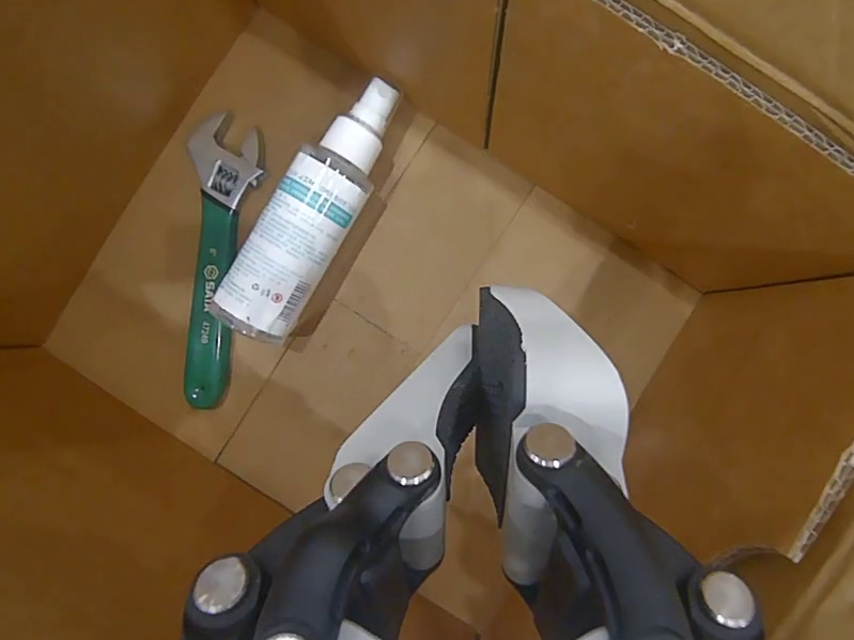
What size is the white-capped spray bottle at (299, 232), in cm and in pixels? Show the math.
Real span ≈ 13.9 cm
Endpoints: (241, 332), (386, 83)
Span in pixels = √((386 − 241)² + (332 − 83)²) = 288 px
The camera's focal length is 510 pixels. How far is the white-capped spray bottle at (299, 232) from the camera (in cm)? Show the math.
Depth = focal length × real span / span in pixels = 510 × 13.9 / 288 = 24.6 cm
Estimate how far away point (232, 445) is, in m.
0.280
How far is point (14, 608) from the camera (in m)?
0.145
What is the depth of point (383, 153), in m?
0.275
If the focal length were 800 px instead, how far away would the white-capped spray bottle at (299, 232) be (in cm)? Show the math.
Depth = focal length × real span / span in pixels = 800 × 13.9 / 288 = 38.6 cm
